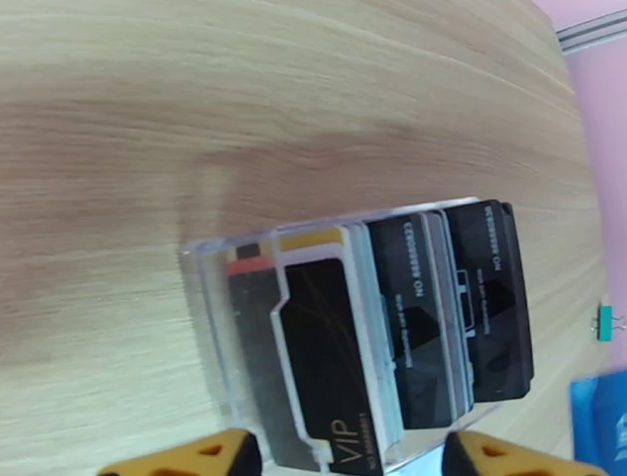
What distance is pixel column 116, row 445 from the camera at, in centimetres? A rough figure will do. ~13 centimetres
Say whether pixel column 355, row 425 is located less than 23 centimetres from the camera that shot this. yep
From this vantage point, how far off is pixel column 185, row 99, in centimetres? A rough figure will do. ~17 centimetres
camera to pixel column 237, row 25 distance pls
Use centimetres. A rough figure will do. ~19 centimetres
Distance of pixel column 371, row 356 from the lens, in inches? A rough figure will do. ~5 inches
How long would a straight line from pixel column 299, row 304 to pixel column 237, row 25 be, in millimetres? ~142 millimetres
